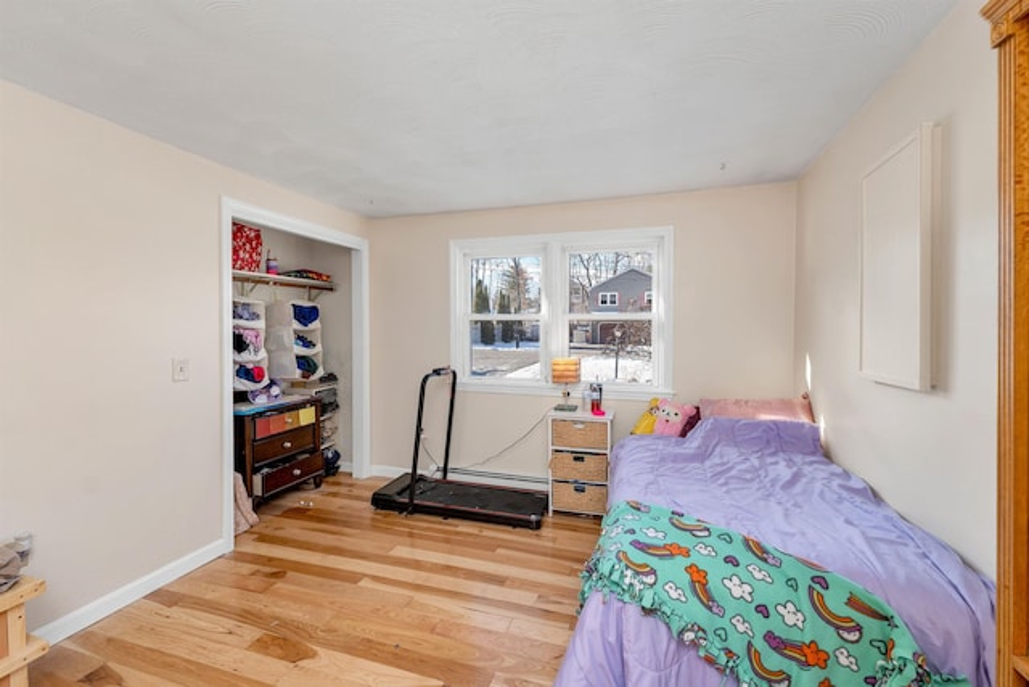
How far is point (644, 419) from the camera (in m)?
3.195
